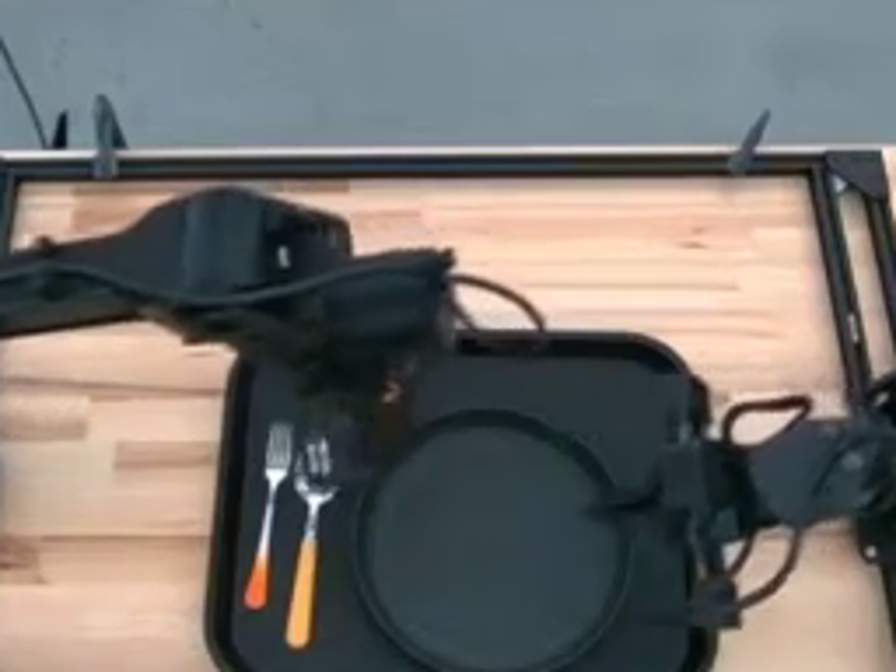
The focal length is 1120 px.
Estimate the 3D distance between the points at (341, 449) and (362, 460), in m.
0.016
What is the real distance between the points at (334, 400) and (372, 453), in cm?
4.6
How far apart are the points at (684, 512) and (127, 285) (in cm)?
38.3
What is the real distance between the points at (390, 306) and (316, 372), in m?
0.104
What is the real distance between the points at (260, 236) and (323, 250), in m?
0.046
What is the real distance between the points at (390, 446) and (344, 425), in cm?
3.3
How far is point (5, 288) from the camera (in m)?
0.616
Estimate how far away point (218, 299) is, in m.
0.574
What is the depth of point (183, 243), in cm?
57.9
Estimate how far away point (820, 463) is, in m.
0.661
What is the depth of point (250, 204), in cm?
58.7
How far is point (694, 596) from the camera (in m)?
0.750
